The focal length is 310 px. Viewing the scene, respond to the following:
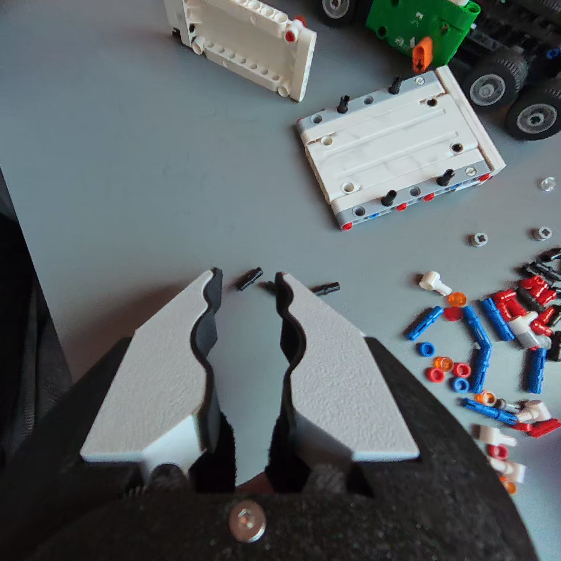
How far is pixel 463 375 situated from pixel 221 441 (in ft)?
0.420

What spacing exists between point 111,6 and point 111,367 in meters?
0.264

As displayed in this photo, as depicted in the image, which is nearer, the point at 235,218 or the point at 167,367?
the point at 167,367

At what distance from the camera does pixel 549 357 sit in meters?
0.175

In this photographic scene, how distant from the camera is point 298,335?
9.6 cm

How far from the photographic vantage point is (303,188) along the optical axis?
7.62 inches

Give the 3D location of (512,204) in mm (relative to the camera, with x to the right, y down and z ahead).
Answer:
(136, -44, 204)

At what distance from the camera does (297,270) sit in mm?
178

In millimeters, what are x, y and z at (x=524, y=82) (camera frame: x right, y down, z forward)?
(142, -115, 210)

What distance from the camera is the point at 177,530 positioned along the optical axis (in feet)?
0.143

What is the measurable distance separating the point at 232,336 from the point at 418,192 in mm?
131

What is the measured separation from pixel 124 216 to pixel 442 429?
0.180 metres

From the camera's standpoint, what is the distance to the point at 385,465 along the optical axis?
0.061 metres

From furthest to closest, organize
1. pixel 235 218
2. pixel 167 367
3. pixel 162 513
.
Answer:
pixel 235 218, pixel 167 367, pixel 162 513

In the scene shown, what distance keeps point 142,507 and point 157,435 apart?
1.6cm

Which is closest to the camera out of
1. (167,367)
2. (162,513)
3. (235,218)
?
(162,513)

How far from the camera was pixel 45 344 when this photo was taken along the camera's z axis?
9.88 inches

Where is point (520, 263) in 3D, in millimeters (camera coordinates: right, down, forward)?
(135, -8, 193)

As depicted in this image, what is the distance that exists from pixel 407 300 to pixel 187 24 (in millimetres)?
212

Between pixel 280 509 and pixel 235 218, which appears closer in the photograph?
pixel 280 509

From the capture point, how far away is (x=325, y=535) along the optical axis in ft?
0.149

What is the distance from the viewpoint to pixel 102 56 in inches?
8.17

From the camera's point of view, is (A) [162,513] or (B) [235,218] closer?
(A) [162,513]
